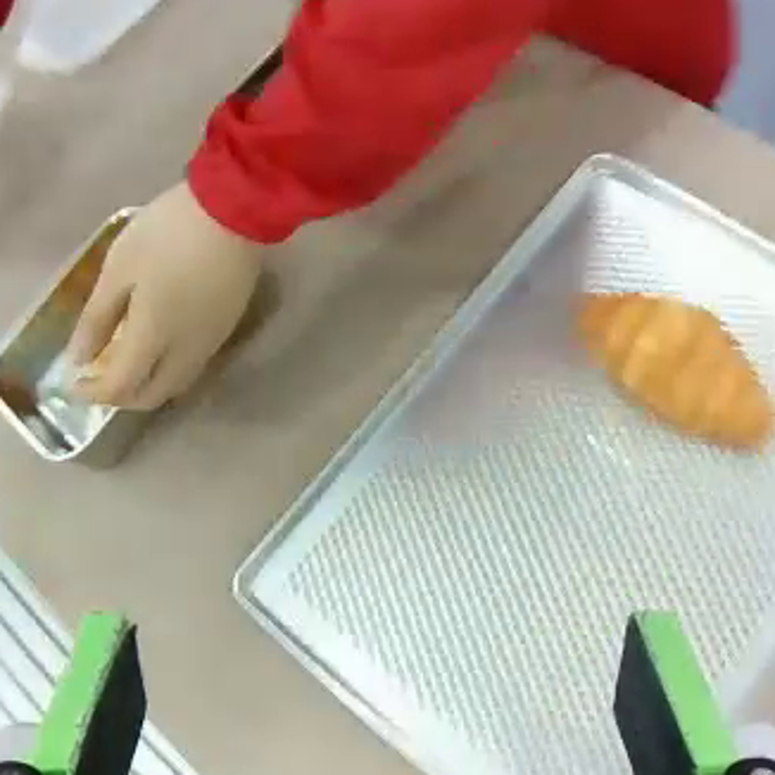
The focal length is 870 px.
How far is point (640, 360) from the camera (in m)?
0.507
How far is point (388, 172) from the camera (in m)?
0.460
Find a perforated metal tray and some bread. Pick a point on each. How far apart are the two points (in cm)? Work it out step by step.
Perforated metal tray: at (460, 569), depth ≈ 53.3 cm
Bread: at (659, 345), depth ≈ 50.0 cm
Difference in the image plane ≈ 18.2 cm
Depth difference = 53.3 - 50.0 = 3.3 cm
Total distance = √(difference in the image plane² + depth difference²) = √(18.2² + 3.3²) = 18.5 cm
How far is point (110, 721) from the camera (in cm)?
11.5
